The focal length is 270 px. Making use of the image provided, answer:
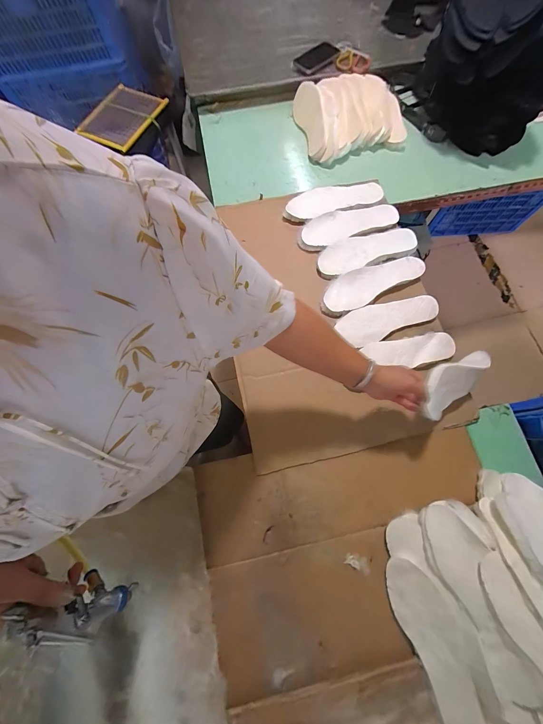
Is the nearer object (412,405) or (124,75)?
(412,405)

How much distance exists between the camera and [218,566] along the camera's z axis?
49.7cm

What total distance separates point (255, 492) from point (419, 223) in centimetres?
120.9

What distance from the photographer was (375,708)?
0.441 meters

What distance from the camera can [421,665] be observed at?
45.5cm

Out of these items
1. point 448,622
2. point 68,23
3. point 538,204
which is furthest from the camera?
point 538,204

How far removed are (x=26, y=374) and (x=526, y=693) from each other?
2.504ft

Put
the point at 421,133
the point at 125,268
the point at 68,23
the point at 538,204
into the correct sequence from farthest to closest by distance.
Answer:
the point at 538,204, the point at 68,23, the point at 421,133, the point at 125,268

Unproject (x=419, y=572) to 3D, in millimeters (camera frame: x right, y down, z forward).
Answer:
(262, 375, 473)

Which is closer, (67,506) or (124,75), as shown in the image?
(67,506)

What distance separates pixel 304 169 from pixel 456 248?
1.184 m

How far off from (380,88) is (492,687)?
1425mm

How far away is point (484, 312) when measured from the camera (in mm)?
1481

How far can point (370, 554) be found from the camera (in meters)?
0.511

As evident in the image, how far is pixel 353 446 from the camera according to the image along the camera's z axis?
56.8 centimetres

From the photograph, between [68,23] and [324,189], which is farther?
[68,23]

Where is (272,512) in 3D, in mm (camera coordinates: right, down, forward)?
(2, 300, 532)

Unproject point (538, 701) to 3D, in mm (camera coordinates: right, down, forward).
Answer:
(396, 504, 395)

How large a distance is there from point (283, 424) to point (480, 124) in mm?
986

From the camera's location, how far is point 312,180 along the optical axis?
2.806 feet

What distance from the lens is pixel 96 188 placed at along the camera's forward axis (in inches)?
6.14

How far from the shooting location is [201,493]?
0.541m

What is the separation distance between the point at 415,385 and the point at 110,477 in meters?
0.449
